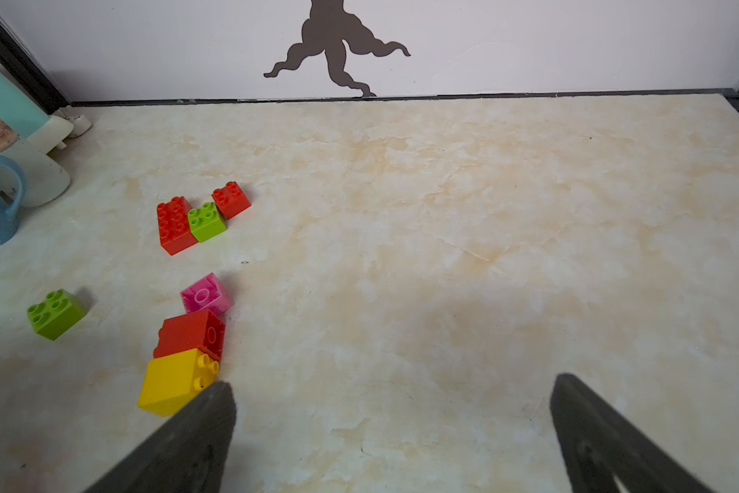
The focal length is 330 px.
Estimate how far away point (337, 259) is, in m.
0.345
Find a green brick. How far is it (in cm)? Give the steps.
Location: (57, 314)
Edges: (44, 300), (67, 330)
Span in pixels = sqrt((67 - 44)^2 + (330 - 300)^2) = 38 px
Actual span ≈ 3.6 cm
Distance = focal length * actual span / span in pixels = 330 * 3.6 / 38 = 31.3 cm
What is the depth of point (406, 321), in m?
0.296
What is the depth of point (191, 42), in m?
0.554
